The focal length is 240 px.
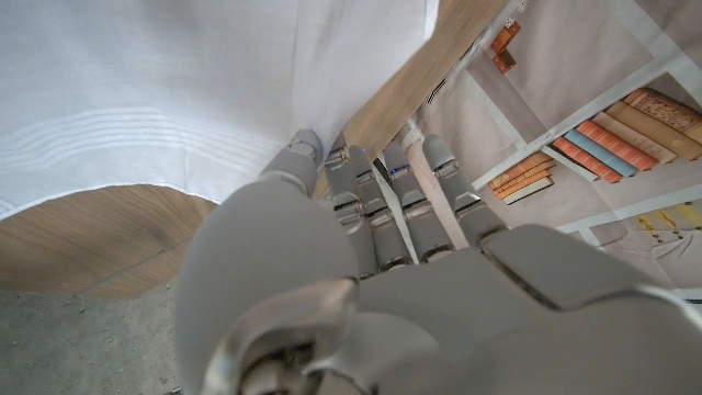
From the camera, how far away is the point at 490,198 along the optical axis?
57.1cm

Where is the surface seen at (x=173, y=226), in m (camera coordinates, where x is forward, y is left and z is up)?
(0.385, 0.270, -0.033)

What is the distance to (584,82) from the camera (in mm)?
368

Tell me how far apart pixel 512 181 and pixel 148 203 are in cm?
63.3

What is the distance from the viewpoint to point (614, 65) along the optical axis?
33.7 centimetres

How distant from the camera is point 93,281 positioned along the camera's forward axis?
38.1 cm

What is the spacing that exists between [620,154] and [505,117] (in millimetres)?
171

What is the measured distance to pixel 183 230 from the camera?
1.370 ft

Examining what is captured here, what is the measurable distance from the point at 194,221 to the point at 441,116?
21.94 inches

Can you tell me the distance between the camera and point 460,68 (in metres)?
0.501

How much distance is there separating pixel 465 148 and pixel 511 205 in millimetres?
153

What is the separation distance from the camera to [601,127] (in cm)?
37.3

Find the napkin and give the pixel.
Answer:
[165,89]

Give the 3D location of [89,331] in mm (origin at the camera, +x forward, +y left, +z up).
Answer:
(524, 549, -252)

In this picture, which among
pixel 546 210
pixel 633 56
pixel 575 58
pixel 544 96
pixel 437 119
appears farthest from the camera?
pixel 437 119

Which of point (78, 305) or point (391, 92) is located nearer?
point (391, 92)

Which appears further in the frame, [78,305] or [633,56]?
[78,305]

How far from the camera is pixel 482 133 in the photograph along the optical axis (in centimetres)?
52.2
